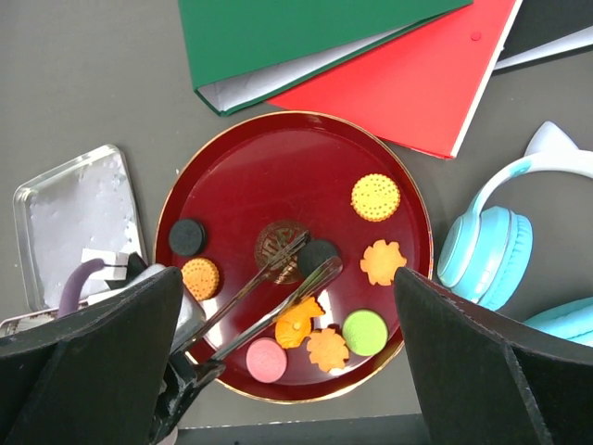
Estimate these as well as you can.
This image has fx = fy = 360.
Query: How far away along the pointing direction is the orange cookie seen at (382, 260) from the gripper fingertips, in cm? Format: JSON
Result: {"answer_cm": 12}
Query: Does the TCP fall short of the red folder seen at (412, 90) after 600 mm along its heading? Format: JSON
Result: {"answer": false}
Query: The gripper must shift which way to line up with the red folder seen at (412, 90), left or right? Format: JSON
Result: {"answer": "right"}
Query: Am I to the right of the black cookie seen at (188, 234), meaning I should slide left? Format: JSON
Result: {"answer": true}
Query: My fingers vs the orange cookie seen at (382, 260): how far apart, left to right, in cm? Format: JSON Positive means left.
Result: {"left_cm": -9}
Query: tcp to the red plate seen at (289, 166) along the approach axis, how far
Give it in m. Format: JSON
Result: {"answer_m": 0.23}
